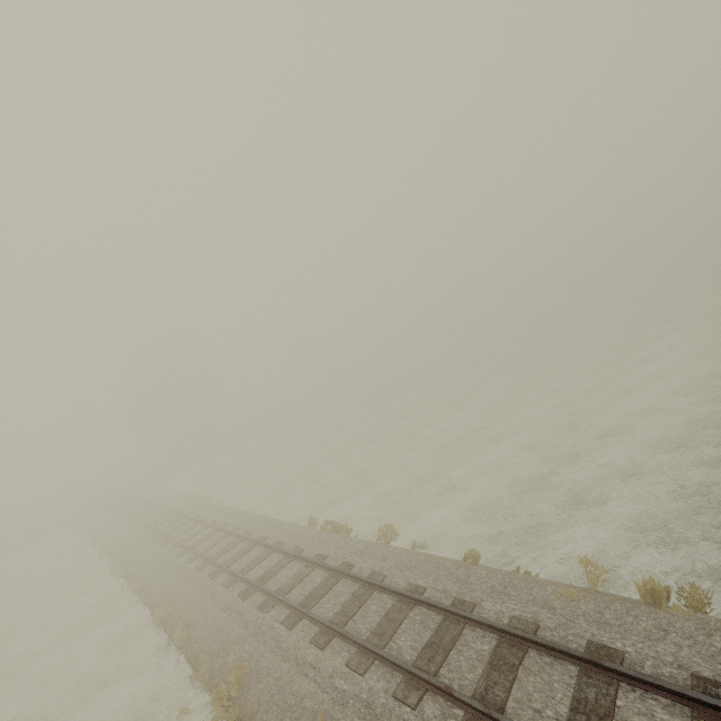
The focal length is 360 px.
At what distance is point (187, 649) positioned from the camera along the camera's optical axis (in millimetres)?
11195

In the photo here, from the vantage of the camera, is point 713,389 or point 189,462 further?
point 189,462

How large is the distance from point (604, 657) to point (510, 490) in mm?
8375

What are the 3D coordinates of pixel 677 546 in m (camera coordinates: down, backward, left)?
(4.63, -8.95, -7.87)

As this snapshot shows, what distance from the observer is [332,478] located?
23.3 meters

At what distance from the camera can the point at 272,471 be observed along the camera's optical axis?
3005 cm

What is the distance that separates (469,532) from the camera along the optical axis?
41.8 feet

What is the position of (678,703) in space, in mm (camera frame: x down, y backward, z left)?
(5014, -5270, -4652)

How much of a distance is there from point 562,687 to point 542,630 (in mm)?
1108

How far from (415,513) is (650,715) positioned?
10.5 metres

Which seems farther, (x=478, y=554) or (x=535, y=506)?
(x=535, y=506)

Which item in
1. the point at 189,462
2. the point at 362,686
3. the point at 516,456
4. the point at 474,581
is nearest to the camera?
the point at 362,686

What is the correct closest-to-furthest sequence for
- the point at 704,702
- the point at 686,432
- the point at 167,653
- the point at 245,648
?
1. the point at 704,702
2. the point at 245,648
3. the point at 167,653
4. the point at 686,432

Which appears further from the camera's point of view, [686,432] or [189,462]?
[189,462]

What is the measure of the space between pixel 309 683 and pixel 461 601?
384 centimetres

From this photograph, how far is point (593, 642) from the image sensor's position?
254 inches

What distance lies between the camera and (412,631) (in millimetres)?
8141

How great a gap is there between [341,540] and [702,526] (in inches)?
417

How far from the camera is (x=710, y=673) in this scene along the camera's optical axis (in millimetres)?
5477

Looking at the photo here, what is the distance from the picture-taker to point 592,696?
5684 mm
